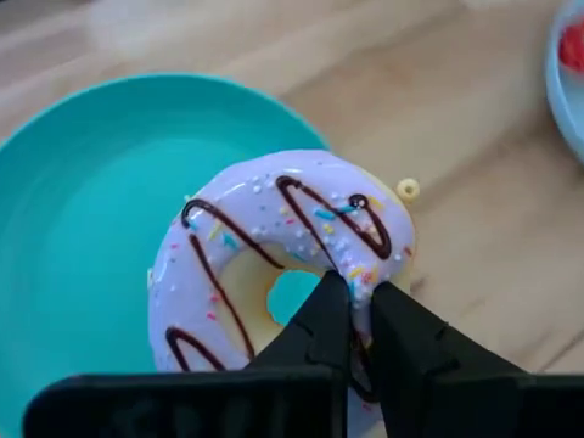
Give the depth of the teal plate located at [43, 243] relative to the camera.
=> around 8.8 inches
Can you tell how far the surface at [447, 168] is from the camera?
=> around 9.7 inches
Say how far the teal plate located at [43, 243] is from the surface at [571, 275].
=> around 12.3 inches
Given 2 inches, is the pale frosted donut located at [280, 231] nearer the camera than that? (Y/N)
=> N
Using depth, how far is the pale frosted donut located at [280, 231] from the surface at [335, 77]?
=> around 7.3 inches
